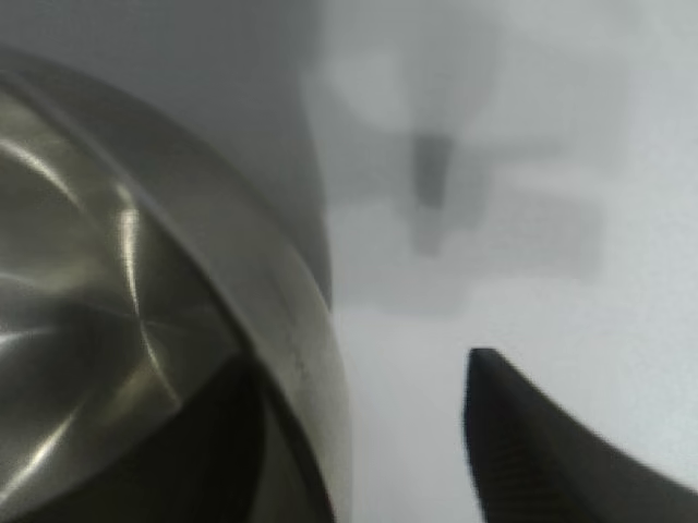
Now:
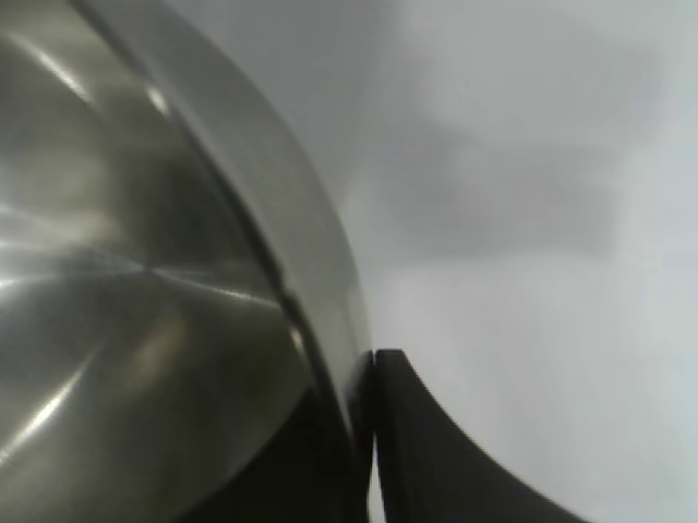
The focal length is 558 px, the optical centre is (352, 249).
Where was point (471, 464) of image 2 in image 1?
on the gripper
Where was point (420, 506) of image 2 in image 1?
on the gripper
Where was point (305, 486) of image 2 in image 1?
on the gripper
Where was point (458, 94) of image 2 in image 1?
out of view
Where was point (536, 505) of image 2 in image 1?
on the gripper
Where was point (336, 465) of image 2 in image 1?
on the gripper
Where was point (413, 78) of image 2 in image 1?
out of view
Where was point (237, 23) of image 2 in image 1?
out of view
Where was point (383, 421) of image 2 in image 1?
on the gripper
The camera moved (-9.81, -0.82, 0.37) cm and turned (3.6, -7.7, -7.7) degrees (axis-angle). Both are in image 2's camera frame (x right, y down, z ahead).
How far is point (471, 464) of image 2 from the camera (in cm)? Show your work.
Match in image 1: it moves with the camera, so can't triangulate
Estimated depth ~ 7.5 cm
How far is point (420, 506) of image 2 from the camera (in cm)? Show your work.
Match in image 1: it moves with the camera, so can't triangulate
Estimated depth ~ 6.5 cm
